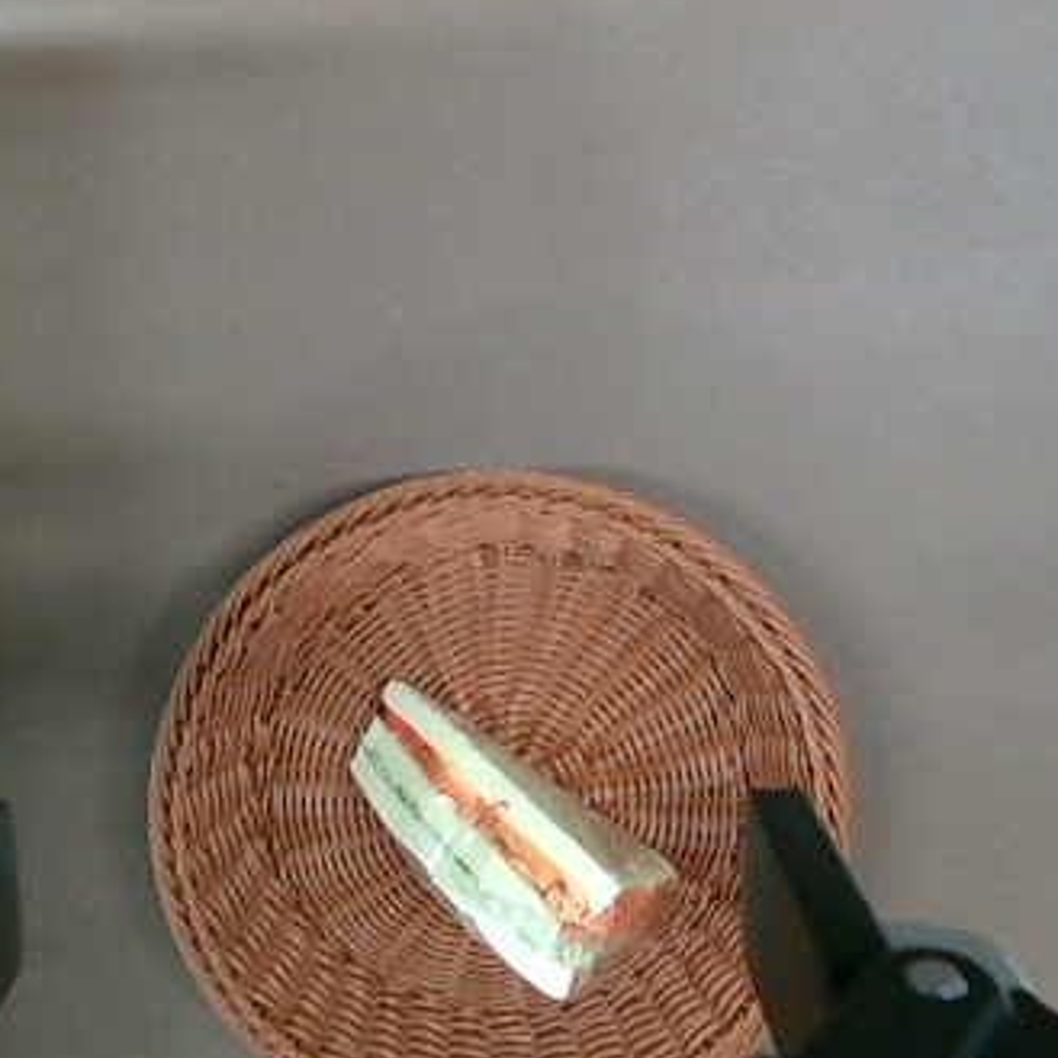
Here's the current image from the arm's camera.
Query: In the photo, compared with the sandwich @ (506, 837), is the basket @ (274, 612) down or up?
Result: up
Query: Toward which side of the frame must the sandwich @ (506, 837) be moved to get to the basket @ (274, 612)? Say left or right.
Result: left
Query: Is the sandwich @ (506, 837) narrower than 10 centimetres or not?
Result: Yes
